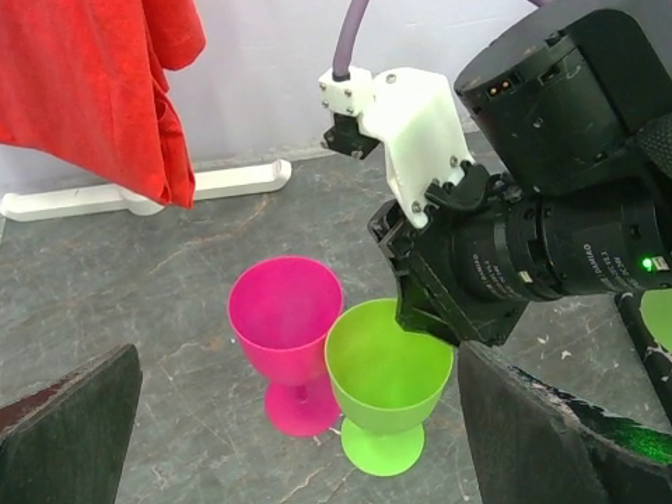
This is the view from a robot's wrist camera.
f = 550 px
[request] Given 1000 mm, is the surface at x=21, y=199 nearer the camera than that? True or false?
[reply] true
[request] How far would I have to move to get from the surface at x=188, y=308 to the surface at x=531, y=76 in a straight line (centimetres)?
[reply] Roughly 47.7 cm.
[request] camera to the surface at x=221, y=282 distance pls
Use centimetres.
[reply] It's about 61.2 cm away.
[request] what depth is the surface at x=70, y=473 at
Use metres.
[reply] Around 0.098 m.
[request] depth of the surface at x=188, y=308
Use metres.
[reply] 0.590 m, roughly.
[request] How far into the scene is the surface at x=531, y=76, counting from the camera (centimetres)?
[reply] 18.8 cm.
